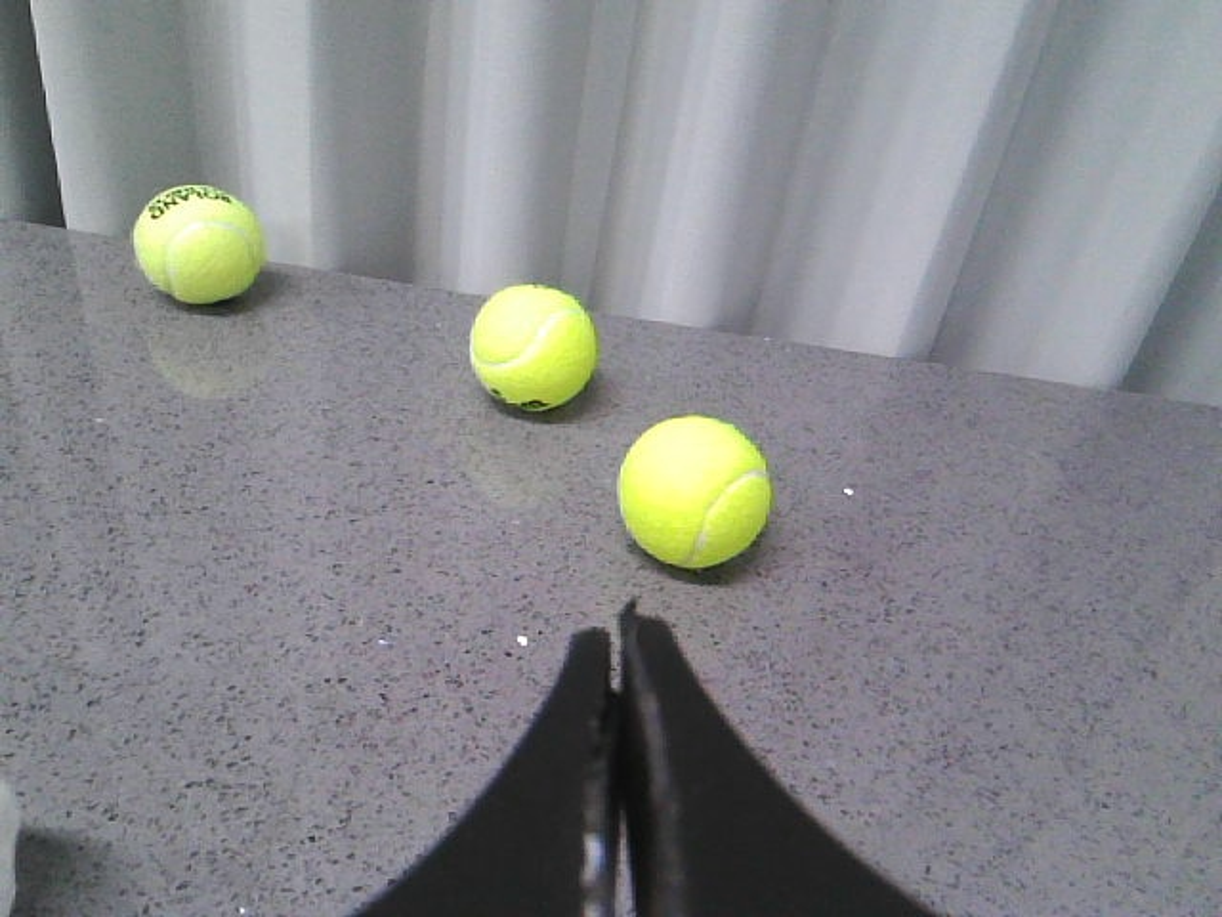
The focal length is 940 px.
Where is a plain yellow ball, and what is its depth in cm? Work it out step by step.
Location: (694, 476)
Endpoints: (619, 492), (770, 492)
Size in pixels = 770 − 619 = 151 px
True size ≈ 6.5 cm
Depth = focal length × true size ÷ size in pixels = 940 × 6.5 ÷ 151 = 40.5 cm
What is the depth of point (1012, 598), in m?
0.44
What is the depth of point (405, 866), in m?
0.29
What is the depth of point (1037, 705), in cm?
38.2
